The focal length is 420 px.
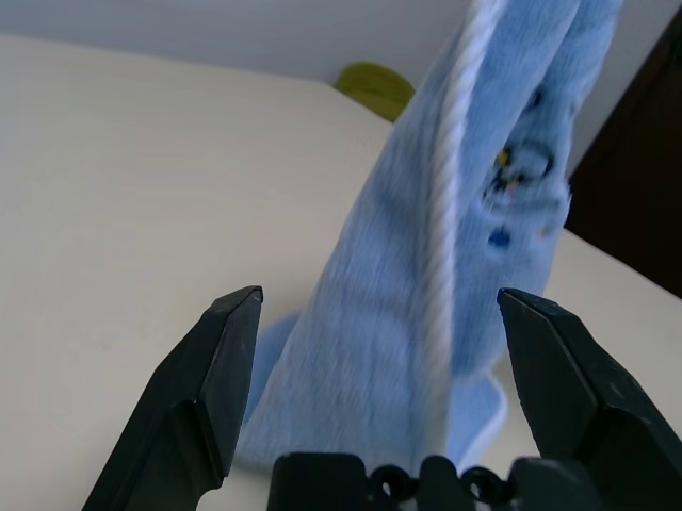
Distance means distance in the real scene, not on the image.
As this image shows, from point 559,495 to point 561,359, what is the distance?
3.5 centimetres

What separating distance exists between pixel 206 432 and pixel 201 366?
0.039ft

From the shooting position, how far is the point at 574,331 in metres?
0.09

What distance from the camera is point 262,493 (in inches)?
8.78

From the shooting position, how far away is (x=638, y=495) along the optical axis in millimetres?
65

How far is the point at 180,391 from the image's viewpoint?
73 millimetres

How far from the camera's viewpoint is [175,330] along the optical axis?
31.0 centimetres

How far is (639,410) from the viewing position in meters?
0.07

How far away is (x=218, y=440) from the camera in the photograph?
0.259 feet

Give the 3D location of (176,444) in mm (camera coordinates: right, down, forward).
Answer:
(-27, 32, 71)

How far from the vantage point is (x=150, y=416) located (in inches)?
2.67

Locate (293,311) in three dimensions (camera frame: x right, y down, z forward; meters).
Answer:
(-0.036, 0.045, 0.361)

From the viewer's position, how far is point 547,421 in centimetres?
8.7

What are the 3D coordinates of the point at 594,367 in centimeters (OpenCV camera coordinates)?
(4.9, 2.1, 7.8)
